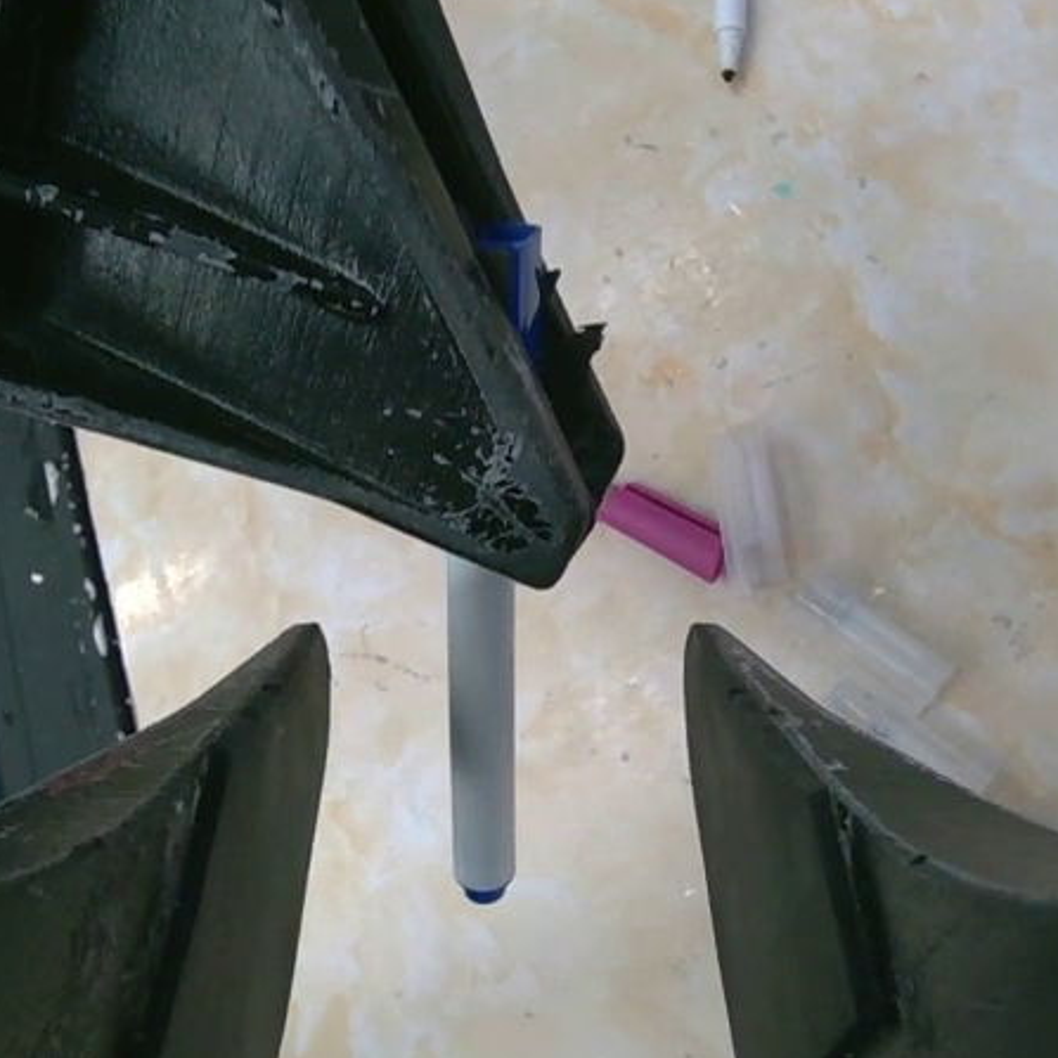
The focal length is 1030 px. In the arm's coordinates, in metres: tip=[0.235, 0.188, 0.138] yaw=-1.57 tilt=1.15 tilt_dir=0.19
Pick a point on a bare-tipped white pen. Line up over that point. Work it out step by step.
Bare-tipped white pen: pixel (739, 5)
Spot straight below the gripper: (508, 650)
Error right in the image ≈ 0.019 m
Error up in the image ≈ 0.194 m
Image right, in the arm's axes = (cos(yaw), sin(yaw)) = (cos(-1.57), sin(-1.57)) = (0.001, -1.000)
Image up, in the arm's axes = (-sin(yaw), cos(yaw)) = (1.000, 0.001)
Move = error right * image right + error up * image up = 0.019 * (0.001, -1.000) + 0.194 * (1.000, 0.001) = (0.194, -0.019) m
Target = tip + move = (0.235, 0.188) + (0.194, -0.019) = (0.429, 0.169) m
Length of the move = sqrt(0.194^2 + (-0.019)^2) = 0.195 m
Already lined up (within 0.02 m)? 0.195 >= 0.02, so no
